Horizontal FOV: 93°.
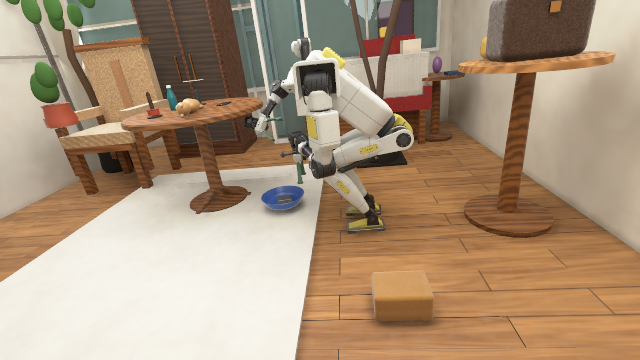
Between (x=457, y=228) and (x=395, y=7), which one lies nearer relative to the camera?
(x=457, y=228)

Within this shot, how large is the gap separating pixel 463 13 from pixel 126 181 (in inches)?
151.81

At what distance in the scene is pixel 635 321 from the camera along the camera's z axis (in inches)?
41.97

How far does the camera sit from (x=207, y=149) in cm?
217.1

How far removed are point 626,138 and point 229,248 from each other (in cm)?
202.8

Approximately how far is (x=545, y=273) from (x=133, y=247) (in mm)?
2168

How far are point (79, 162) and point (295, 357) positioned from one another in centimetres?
272.3

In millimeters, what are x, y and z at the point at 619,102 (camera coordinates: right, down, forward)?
(1397, -361, 1418)

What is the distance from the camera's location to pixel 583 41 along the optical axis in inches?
50.14

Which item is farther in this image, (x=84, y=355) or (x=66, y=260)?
(x=66, y=260)

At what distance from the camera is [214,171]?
2240 mm

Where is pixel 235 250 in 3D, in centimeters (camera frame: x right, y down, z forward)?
(-47.0, 39.2, 169.3)

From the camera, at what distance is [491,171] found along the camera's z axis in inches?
92.10

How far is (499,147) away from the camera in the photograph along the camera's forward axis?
8.519ft

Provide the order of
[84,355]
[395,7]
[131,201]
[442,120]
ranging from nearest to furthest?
[84,355] → [395,7] → [131,201] → [442,120]

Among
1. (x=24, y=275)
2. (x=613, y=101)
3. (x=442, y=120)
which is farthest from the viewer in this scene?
(x=442, y=120)

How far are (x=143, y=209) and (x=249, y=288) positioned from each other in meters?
1.416

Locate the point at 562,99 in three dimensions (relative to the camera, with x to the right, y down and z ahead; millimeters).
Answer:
(1430, -475, 1794)

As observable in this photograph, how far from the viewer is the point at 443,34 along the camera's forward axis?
138.98 inches

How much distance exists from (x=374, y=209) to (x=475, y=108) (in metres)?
1.958

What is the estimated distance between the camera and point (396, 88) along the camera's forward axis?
2.967m

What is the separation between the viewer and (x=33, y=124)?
9.279ft

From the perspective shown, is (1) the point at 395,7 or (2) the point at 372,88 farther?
(2) the point at 372,88
